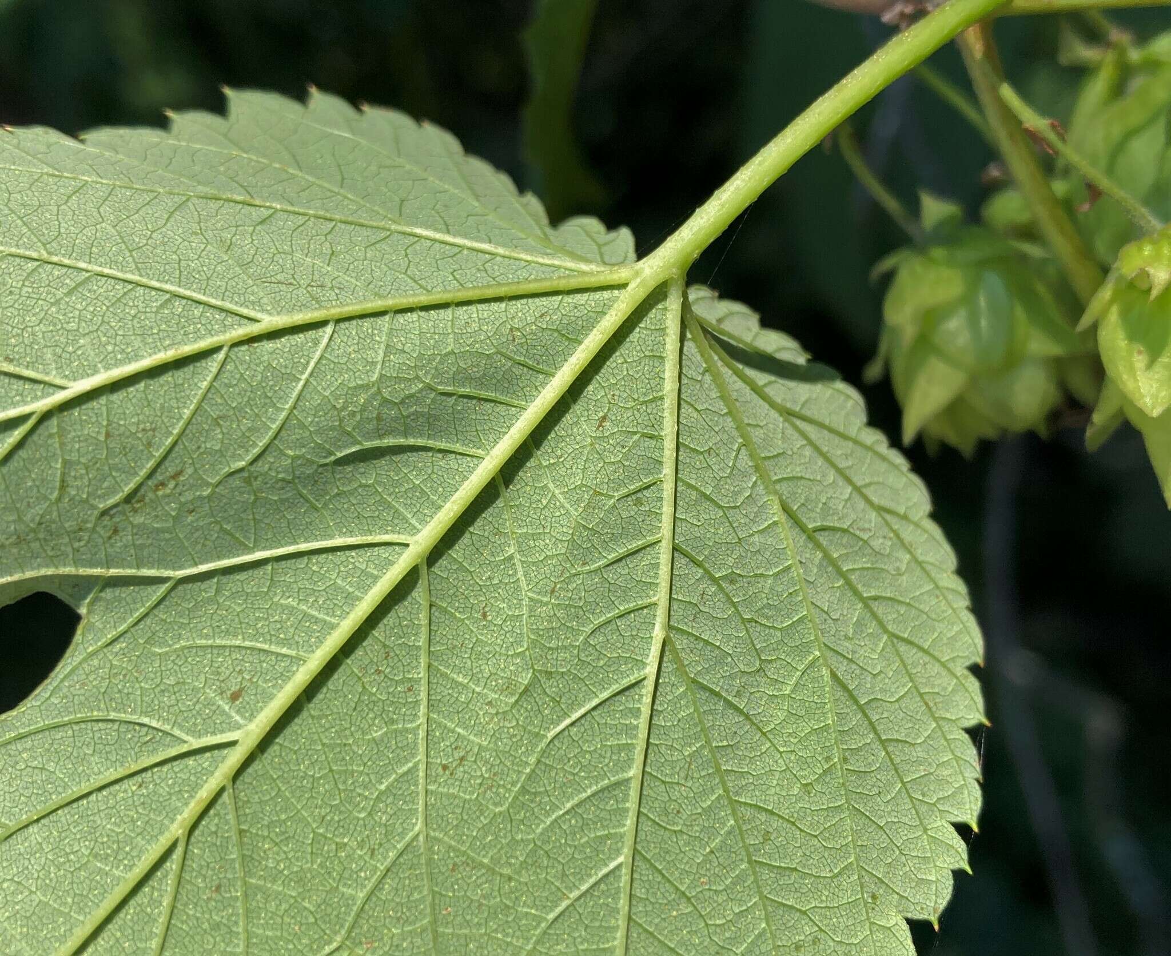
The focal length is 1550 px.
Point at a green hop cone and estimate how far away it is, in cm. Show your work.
Pixel: (973, 334)
Edge pixels: (957, 207), (985, 437)
Span in pixels = √((985 − 957)² + (437 − 207)²) = 232 px
True span ≈ 2.7 cm
Distance from the camera = focal length × true span / span in pixels = 1550 × 2.7 / 232 = 18.0 cm
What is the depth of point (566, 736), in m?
0.157
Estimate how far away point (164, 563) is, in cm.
15.4
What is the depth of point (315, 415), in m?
0.156
